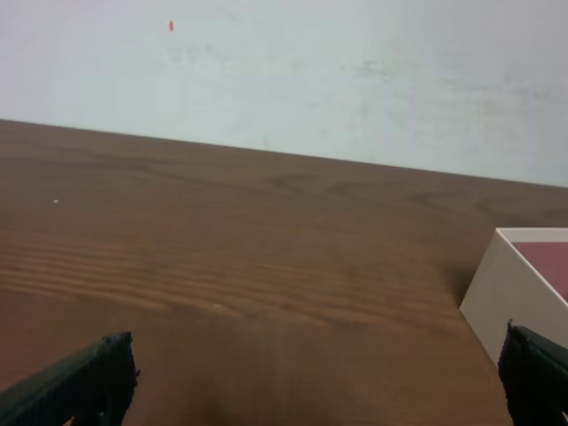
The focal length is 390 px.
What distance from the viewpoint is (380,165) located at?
2.017 feet

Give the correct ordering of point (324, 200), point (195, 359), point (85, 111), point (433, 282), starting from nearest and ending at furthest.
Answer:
point (195, 359)
point (433, 282)
point (324, 200)
point (85, 111)

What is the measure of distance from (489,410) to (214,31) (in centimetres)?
54.2

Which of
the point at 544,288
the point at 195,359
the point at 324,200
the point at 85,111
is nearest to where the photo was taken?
the point at 544,288

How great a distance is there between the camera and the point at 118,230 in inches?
16.24

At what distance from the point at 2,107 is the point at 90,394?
712 millimetres

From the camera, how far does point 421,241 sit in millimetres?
437

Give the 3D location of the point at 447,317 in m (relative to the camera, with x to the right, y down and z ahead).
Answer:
(0.149, 0.095, 0.337)

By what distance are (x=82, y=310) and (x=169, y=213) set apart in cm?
15.4

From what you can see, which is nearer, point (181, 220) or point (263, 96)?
point (181, 220)

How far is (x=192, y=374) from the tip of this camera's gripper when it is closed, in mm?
208

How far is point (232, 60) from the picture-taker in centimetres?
56.1

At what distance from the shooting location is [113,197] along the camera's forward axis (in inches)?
18.36

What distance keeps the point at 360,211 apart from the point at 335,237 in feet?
0.240

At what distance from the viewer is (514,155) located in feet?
1.933

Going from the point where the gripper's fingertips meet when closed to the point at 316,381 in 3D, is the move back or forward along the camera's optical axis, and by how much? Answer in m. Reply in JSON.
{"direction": "forward", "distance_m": 0.179}

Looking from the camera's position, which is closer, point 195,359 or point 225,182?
point 195,359

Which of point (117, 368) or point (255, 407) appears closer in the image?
point (117, 368)

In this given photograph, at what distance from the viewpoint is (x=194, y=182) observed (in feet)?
1.678

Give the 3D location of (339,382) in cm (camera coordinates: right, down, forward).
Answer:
(4.0, 12.3, 27.4)

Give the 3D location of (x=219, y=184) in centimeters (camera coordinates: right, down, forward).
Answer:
(-8.4, -3.8, 51.4)

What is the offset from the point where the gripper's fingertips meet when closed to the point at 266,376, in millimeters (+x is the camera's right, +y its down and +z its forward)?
(-18, 83, 180)

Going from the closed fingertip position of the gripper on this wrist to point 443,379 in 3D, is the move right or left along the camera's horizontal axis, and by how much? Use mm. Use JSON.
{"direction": "right", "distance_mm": 115}

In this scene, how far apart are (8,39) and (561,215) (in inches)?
32.88

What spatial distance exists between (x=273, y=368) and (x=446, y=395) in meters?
0.127

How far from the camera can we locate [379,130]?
59.1 cm

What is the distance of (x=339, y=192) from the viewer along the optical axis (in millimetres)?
523
